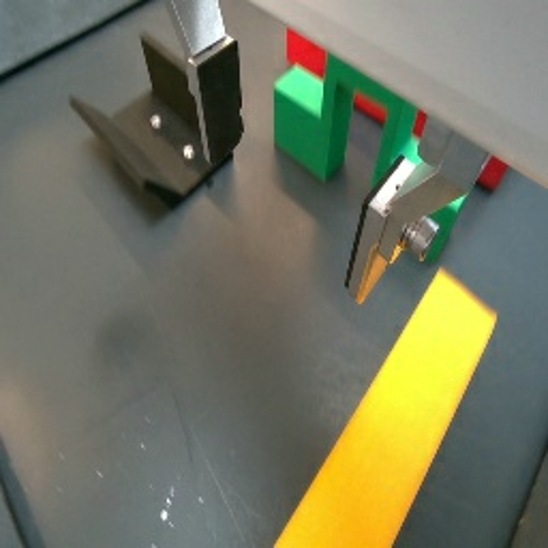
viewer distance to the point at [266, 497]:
18.5 cm
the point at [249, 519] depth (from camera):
18.0 cm
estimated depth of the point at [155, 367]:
22.0 cm
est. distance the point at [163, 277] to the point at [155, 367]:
5.4 cm
